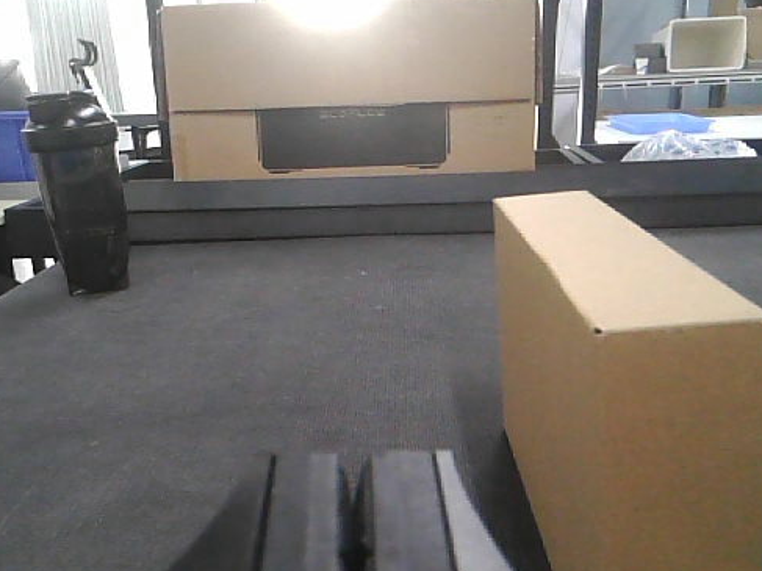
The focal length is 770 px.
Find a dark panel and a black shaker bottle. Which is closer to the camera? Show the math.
Dark panel: pixel (354, 138), depth ≈ 98.0 cm
Black shaker bottle: pixel (79, 190), depth ≈ 76.4 cm
Comparison: 76.4 < 98.0
Closer to the camera: black shaker bottle
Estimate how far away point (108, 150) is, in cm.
77.6
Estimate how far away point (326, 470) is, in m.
0.10
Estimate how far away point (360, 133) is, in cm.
97.7
